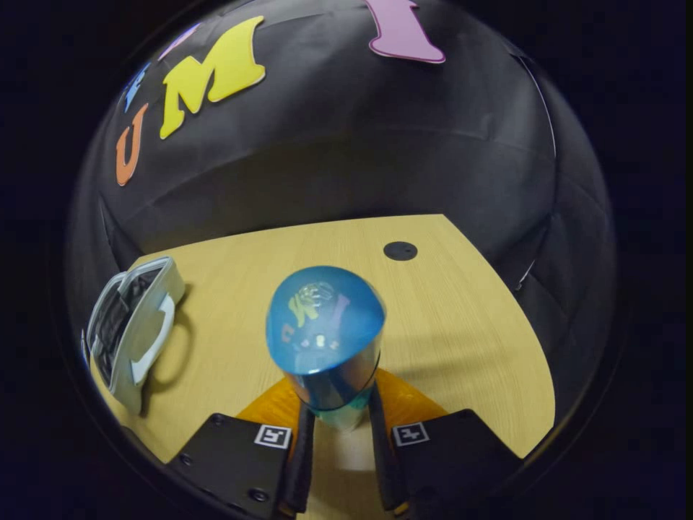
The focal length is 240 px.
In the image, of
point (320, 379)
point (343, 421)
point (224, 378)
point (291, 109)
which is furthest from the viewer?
point (291, 109)

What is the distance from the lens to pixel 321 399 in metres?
0.07

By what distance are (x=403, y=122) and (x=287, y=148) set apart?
0.27 meters

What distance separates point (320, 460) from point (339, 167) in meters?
0.57

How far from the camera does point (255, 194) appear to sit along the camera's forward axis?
543 mm

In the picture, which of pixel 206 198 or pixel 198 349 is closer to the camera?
pixel 198 349

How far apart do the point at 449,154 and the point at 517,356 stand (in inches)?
19.12

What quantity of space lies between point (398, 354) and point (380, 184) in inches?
16.93

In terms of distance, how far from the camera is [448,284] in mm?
327

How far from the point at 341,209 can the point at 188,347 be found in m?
0.47

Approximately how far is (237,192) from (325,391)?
1.952ft

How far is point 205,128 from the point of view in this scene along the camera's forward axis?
16.90 inches

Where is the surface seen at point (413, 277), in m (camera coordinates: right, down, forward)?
(0.103, 0.028, 0.349)

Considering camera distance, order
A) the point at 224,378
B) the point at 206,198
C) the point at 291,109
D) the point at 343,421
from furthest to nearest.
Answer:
the point at 206,198, the point at 291,109, the point at 224,378, the point at 343,421

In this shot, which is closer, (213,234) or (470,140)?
(470,140)

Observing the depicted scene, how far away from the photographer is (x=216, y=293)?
359mm

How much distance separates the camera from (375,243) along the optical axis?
44.6 cm

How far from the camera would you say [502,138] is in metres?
0.42

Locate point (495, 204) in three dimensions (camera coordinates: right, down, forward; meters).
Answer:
(0.402, -0.179, 0.536)

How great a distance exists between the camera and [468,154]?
464mm

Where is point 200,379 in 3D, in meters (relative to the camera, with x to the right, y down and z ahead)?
(-0.178, 0.162, 0.213)

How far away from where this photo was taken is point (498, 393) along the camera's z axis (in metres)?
0.17
